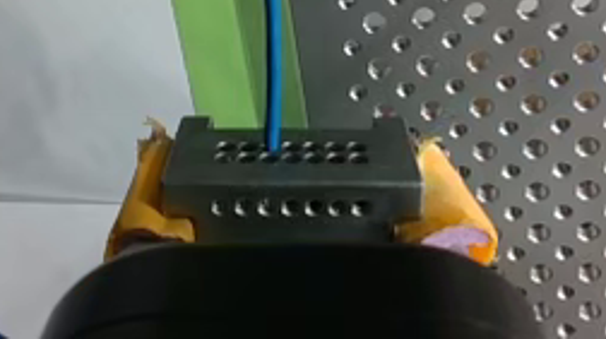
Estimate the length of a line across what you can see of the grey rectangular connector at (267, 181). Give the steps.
Real span ≈ 4.0 cm
Edges: (164, 181), (419, 181)
Span in the image = 419 - 164 = 255 px
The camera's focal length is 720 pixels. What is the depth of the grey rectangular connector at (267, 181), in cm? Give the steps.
Depth = focal length * real span / span in the image = 720 * 4.0 / 255 = 11.3 cm
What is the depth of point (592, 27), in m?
0.282
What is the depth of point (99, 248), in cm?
36.7
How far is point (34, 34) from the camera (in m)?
0.332
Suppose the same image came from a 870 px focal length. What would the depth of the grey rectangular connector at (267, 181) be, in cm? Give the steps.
Depth = focal length * real span / span in the image = 870 * 4.0 / 255 = 13.6 cm
